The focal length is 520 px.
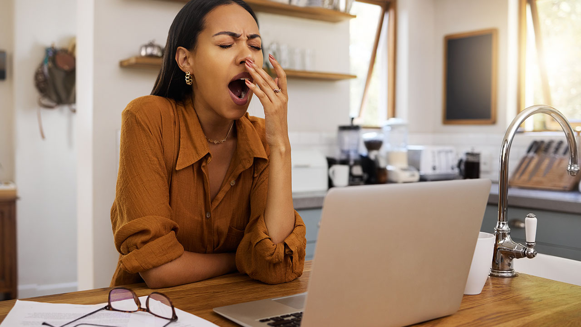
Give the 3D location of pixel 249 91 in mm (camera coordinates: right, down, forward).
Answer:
(-109, -191, 1391)

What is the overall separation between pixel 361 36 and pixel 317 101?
1007mm

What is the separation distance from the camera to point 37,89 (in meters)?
4.04

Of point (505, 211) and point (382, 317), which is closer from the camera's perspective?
point (382, 317)

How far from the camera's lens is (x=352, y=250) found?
2.39ft

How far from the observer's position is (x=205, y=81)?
1.37 m

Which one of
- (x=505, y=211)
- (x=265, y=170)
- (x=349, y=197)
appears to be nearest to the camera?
(x=349, y=197)

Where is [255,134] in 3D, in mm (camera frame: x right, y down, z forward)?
(-102, -86, 1546)

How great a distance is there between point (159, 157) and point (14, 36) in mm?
3311

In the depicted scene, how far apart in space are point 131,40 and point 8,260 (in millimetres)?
2048

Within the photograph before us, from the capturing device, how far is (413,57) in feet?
14.0

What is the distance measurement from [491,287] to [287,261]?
460mm

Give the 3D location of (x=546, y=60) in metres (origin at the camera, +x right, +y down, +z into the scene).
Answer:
(1.83, -0.74, 3.74)

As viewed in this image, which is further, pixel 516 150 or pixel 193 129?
pixel 516 150

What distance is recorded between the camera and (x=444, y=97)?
4309mm

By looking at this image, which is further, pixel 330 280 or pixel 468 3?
pixel 468 3

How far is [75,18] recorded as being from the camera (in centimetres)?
418

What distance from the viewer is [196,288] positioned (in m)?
1.13

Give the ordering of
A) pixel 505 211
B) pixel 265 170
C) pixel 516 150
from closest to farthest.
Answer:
pixel 505 211
pixel 265 170
pixel 516 150

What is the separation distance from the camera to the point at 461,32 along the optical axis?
164 inches

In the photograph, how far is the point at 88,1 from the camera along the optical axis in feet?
9.25

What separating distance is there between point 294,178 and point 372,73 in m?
1.69

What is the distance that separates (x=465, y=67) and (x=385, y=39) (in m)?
0.69
